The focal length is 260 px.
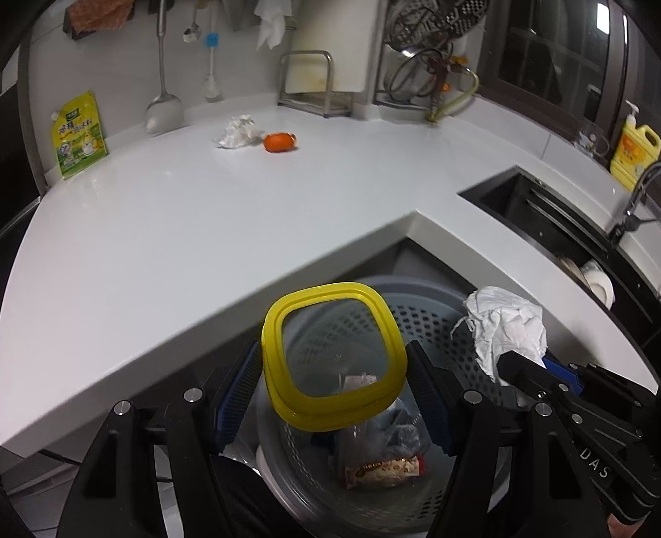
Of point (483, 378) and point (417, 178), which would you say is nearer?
point (483, 378)

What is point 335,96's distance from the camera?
0.502 m

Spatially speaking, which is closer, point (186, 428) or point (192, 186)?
point (186, 428)

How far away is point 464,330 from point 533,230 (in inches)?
18.31

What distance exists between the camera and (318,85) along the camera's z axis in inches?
19.68

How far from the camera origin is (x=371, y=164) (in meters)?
0.341

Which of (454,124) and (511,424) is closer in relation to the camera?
(511,424)

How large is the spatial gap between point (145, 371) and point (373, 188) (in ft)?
0.907

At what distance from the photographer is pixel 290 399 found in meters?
0.095

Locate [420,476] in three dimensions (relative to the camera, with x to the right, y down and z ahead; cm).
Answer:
(12.2, 28.0, 25.5)

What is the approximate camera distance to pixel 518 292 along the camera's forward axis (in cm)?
20.0

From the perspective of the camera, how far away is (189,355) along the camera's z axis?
0.153 meters

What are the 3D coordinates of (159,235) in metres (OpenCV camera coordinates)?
(-0.155, -0.031, 0.199)

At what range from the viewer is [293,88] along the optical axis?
56.7cm

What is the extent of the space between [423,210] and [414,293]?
9.2 centimetres

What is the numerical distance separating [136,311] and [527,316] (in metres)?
0.266

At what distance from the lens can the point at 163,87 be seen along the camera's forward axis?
0.361 metres
